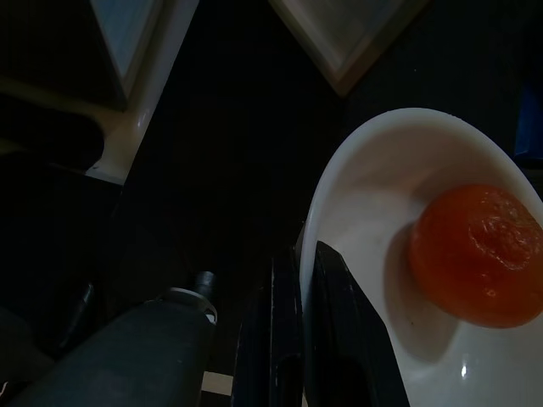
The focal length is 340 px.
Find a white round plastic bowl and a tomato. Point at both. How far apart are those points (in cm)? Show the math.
White round plastic bowl: at (410, 154), depth ≈ 13.5 cm
Tomato: at (476, 243), depth ≈ 11.9 cm
Gap in the image plane ≈ 3.7 cm
Depth gap = 13.5 - 11.9 = 1.6 cm
Total distance = √(gap in the image plane² + depth gap²) = √(3.7² + 1.6²) = 4.0 cm
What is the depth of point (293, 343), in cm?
6.6
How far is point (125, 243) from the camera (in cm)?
60.4
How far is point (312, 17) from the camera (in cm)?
65.5
